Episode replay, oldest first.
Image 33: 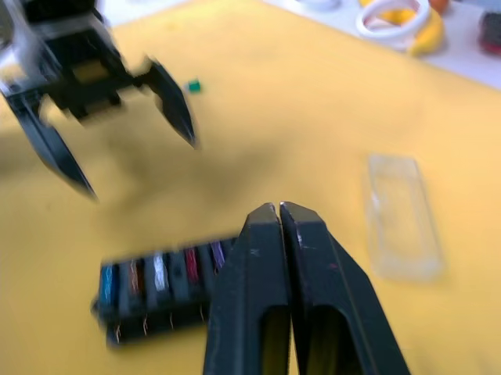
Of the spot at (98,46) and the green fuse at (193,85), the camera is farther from the green fuse at (193,85).
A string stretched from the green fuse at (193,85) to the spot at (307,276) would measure twelve inches.
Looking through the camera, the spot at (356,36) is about seventeen inches away.
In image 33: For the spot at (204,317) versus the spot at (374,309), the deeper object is the spot at (204,317).
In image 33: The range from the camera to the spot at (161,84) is nine inches.
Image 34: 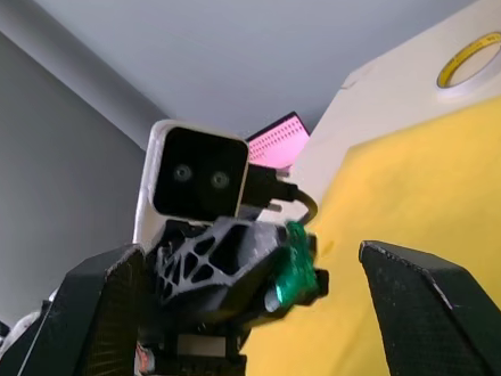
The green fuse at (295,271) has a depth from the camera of four inches.
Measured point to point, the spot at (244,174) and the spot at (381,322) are five inches apart.
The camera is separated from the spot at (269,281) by four inches.
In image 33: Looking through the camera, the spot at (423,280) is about eight inches away.
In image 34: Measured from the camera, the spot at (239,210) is nine inches away.
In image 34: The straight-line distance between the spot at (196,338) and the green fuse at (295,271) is three inches.
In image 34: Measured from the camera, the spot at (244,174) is eight inches away.
